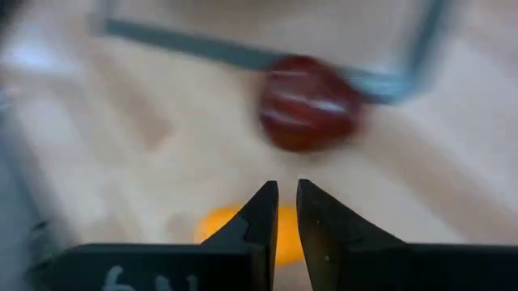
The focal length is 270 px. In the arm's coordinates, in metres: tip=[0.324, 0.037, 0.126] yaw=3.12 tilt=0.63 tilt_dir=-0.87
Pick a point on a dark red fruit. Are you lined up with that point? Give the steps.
Dark red fruit: pixel (310, 103)
Where the gripper would land if lowered vertically: (338, 182)
Error right in the image ≈ -0.008 m
Error up in the image ≈ 0.056 m
Image right, in the arm's axes = (cos(yaw), sin(yaw)) = (cos(3.12), sin(3.12)) = (-1.000, 0.022)
Image up, in the arm's axes = (-sin(yaw), cos(yaw)) = (-0.022, -1.000)
Move = error right × image right + error up × image up = -0.008 × (-1.000, 0.022) + 0.056 × (-0.022, -1.000) = (0.007, -0.056) m
Target = tip + move = (0.324, 0.037) + (0.007, -0.056) = (0.331, -0.019) m
Length of the move = √(0.007² + (-0.056)²) = 0.056 m
Lined up (within 0.02 m)? 0.056 ≥ 0.02, so no
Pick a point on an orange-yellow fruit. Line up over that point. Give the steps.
Orange-yellow fruit: pixel (290, 254)
Where the gripper would land if lowered vertically: (338, 182)
Error right in the image ≈ -0.030 m
Error up in the image ≈ -0.053 m
Image right, in the arm's axes = (cos(yaw), sin(yaw)) = (cos(3.12), sin(3.12)) = (-1.000, 0.022)
Image up, in the arm's axes = (-sin(yaw), cos(yaw)) = (-0.022, -1.000)
Move = error right × image right + error up × image up = -0.030 × (-1.000, 0.022) + (-0.053) × (-0.022, -1.000) = (0.031, 0.052) m
Target = tip + move = (0.324, 0.037) + (0.031, 0.052) = (0.355, 0.089) m
Length of the move = √(0.031² + 0.052²) = 0.061 m
Lined up before the move (within 0.02 m)? 0.061 ≥ 0.02, so no
